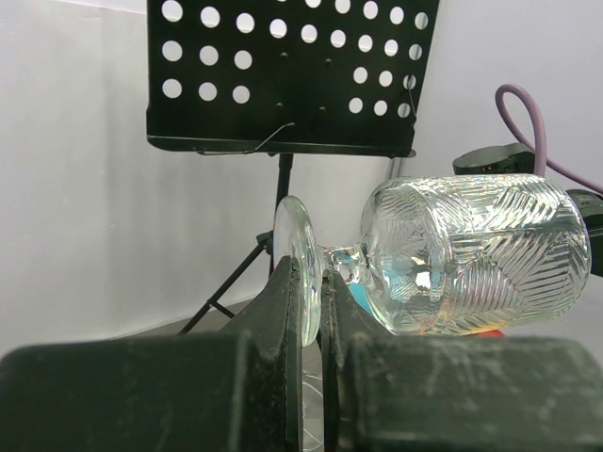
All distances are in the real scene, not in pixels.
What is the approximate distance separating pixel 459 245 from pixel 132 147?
0.681 m

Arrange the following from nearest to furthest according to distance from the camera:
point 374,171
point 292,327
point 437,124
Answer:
1. point 292,327
2. point 437,124
3. point 374,171

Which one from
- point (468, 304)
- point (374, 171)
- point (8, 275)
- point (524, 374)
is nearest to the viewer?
point (524, 374)

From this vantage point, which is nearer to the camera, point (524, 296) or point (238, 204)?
point (524, 296)

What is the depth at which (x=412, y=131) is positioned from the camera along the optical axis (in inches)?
25.54

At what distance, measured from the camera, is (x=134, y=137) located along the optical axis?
0.703 m

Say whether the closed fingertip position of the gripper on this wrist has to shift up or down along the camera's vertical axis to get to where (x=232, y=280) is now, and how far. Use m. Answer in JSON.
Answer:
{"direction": "down", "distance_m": 0.076}

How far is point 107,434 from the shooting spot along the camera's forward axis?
1.20 inches

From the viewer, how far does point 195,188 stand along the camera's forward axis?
2.649 feet

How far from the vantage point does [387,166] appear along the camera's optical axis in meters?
1.103

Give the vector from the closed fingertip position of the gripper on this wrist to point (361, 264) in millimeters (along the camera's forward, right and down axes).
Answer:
(2, 17, -4)

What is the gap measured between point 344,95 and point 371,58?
0.066 m

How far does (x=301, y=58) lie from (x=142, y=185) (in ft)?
1.242

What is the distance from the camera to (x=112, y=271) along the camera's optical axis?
2.557 ft

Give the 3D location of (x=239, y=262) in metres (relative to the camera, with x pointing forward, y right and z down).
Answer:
(0.949, -0.141, 0.083)

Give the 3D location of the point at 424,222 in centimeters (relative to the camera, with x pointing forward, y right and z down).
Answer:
(14.1, 4.3, -0.1)

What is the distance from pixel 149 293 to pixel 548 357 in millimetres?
884

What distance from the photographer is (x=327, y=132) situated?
1.965 feet

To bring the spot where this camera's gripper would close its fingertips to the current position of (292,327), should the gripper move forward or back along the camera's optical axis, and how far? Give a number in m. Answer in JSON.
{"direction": "back", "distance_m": 0.057}

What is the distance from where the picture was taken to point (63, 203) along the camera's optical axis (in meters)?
0.682

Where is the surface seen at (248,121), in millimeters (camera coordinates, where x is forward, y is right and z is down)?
(552, -71, -141)

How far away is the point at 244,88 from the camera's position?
1.760 feet

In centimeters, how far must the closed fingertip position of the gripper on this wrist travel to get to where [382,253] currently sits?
2.6

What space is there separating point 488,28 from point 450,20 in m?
0.102

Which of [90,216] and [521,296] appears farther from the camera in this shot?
[90,216]

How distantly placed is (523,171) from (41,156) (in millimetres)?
660
